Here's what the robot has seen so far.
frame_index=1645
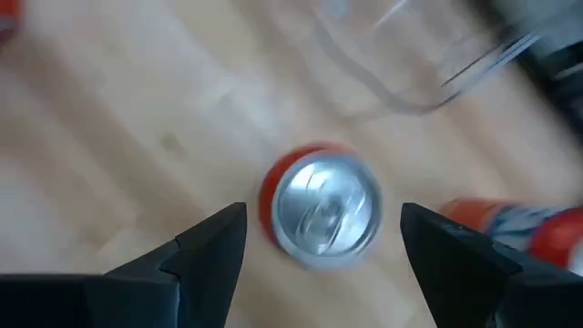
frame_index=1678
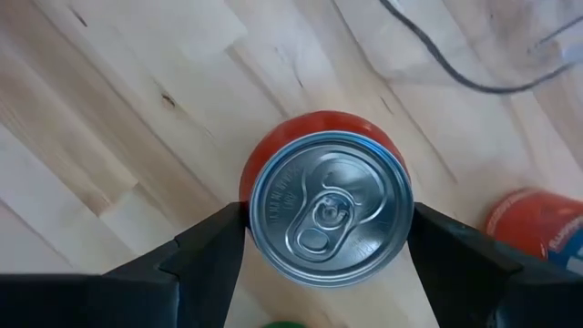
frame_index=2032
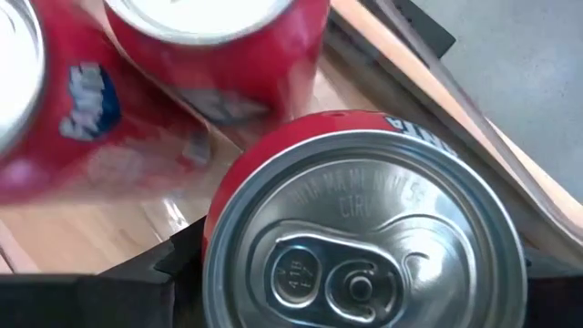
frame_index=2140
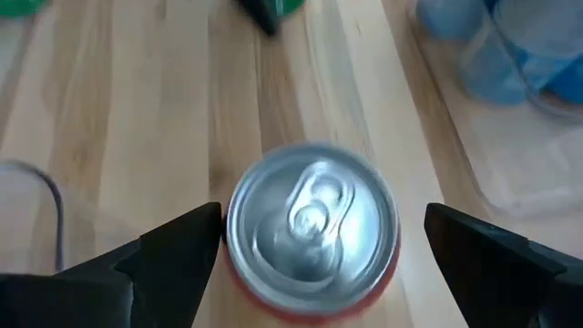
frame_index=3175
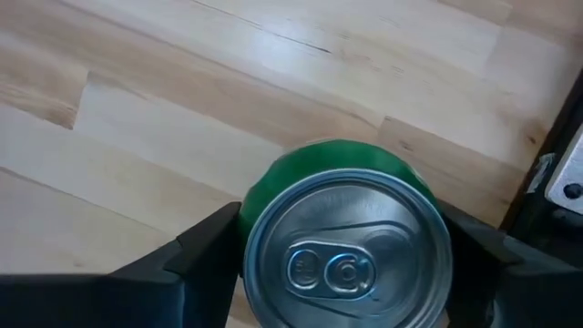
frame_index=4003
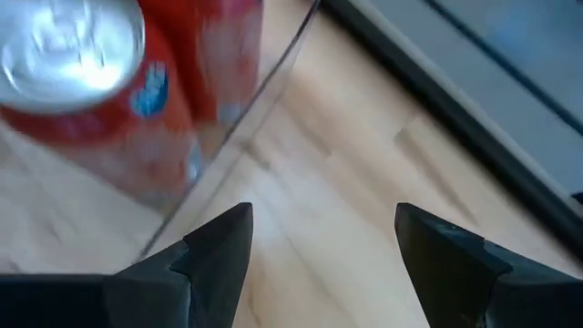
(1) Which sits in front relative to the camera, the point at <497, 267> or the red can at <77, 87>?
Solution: the point at <497, 267>
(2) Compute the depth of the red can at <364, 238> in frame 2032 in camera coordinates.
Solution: roughly 6.3 centimeters
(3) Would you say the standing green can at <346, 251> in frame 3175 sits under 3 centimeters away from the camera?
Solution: no
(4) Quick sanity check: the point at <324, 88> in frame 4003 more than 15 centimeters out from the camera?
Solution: yes
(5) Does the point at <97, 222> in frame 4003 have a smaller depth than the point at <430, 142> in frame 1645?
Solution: yes
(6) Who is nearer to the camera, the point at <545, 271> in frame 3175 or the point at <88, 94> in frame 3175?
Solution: the point at <545, 271> in frame 3175
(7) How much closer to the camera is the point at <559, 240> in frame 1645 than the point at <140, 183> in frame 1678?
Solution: 4.0 centimeters
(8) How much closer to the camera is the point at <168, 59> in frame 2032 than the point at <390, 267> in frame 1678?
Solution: 16.3 centimeters
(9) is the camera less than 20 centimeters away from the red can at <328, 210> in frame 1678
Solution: yes
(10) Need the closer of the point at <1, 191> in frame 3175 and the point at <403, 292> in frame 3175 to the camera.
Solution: the point at <403, 292> in frame 3175
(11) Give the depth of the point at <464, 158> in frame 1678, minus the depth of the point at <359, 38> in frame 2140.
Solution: -6.2 centimeters
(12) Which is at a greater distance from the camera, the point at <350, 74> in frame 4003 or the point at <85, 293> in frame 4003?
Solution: the point at <350, 74> in frame 4003
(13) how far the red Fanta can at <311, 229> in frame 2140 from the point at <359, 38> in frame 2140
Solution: roughly 23.8 centimeters
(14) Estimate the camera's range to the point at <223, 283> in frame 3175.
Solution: roughly 8.5 centimeters
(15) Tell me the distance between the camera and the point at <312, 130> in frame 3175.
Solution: roughly 19.2 centimeters
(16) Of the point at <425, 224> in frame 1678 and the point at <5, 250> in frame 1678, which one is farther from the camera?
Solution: the point at <5, 250> in frame 1678
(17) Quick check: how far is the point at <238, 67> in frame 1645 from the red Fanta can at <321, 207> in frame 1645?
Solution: roughly 14.1 centimeters
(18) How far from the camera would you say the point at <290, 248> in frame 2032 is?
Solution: roughly 6.3 centimeters
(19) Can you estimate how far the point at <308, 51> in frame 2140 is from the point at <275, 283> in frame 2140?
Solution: roughly 23.3 centimeters
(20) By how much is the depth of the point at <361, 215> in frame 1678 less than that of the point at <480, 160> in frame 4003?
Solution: 16.3 centimeters
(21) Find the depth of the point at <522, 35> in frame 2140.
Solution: roughly 18.4 centimeters
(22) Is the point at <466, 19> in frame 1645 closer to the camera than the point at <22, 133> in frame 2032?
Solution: no
